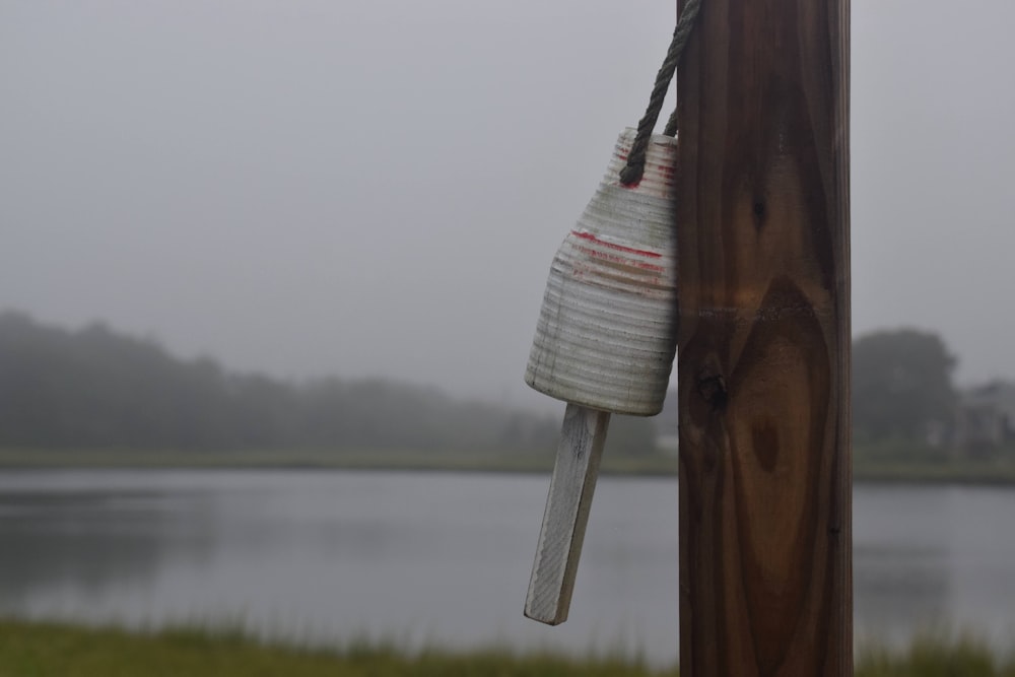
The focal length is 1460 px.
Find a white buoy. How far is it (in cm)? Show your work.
Position in the image: (602, 348)
Endpoints: (541, 620), (655, 137)
Span in the image = sqrt((655 - 541)**2 + (620 - 137)**2) = 496 px
Actual span ~ 41.1 cm
Distance from the camera = focal length * actual span / span in the image = 1460 * 41.1 / 496 = 121.0 cm
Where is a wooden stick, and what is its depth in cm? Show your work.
Position in the image: (565, 514)
Endpoints: (543, 621), (588, 410)
Span in the image = sqrt((588 - 543)**2 + (621 - 410)**2) = 216 px
Actual span ~ 17.9 cm
Distance from the camera = focal length * actual span / span in the image = 1460 * 17.9 / 216 = 121.0 cm
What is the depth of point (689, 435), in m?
1.181
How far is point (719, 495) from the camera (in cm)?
116.5
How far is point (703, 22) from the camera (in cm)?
118.8
